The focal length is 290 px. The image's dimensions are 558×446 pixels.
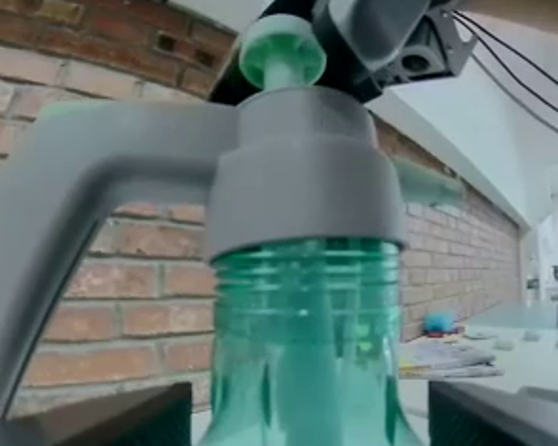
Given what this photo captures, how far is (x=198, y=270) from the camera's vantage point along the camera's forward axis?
0.454 m

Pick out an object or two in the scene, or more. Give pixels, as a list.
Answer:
- spray bottle (302, 329)

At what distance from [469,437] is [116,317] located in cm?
42.9

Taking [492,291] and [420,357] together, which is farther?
[492,291]

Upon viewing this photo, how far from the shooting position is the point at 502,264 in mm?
1647

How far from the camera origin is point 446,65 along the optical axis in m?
0.152

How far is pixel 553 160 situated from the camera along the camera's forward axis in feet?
7.383

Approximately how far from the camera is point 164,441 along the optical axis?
0.064m

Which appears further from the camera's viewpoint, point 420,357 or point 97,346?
point 420,357

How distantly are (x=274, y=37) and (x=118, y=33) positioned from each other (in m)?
0.490

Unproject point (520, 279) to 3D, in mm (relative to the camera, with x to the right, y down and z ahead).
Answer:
(2193, 492, 2043)

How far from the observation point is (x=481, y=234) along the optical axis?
138.5 cm

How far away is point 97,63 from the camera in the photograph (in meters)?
0.400

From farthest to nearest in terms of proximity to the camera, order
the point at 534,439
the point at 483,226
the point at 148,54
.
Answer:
the point at 483,226 > the point at 148,54 > the point at 534,439

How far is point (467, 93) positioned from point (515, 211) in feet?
3.607

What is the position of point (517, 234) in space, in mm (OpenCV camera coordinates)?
(2214, 69, 2153)

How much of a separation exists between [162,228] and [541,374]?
0.761m

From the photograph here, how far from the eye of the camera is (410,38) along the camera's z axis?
14.5 cm
